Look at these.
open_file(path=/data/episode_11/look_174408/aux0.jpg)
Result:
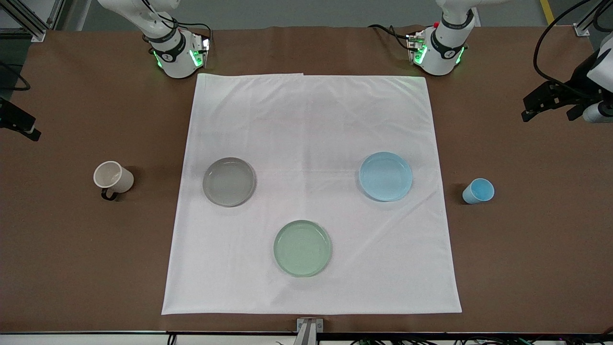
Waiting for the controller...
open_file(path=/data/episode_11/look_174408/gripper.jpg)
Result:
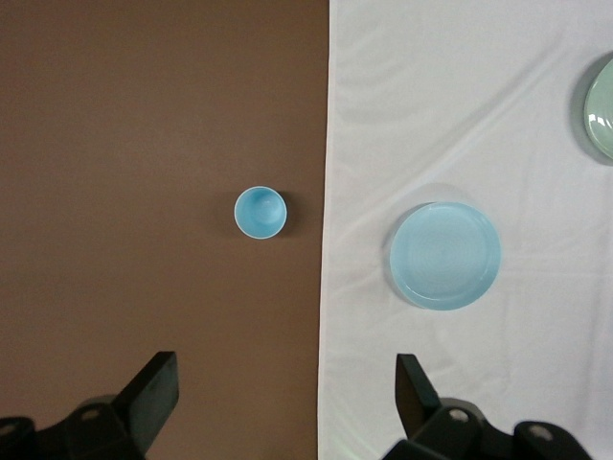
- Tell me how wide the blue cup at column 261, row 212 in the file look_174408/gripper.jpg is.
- 3.3 inches
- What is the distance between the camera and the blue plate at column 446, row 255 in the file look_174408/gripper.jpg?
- 24.5 inches
